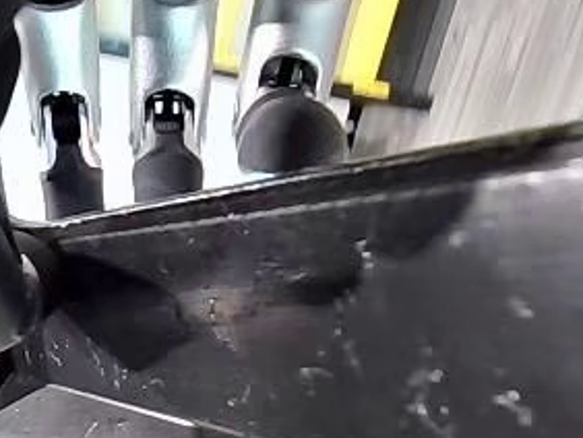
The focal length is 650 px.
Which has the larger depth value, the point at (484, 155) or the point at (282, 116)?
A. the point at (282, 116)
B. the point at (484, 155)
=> A
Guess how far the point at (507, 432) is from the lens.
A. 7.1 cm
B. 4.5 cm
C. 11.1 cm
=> A
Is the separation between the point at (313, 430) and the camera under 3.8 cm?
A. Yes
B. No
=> B
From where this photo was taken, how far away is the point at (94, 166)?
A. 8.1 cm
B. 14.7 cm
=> B
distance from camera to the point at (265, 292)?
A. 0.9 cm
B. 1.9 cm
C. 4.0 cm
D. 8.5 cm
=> D
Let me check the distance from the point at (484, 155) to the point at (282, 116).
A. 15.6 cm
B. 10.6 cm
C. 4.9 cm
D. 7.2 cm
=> D
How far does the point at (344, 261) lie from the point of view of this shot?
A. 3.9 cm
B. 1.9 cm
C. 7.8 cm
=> C
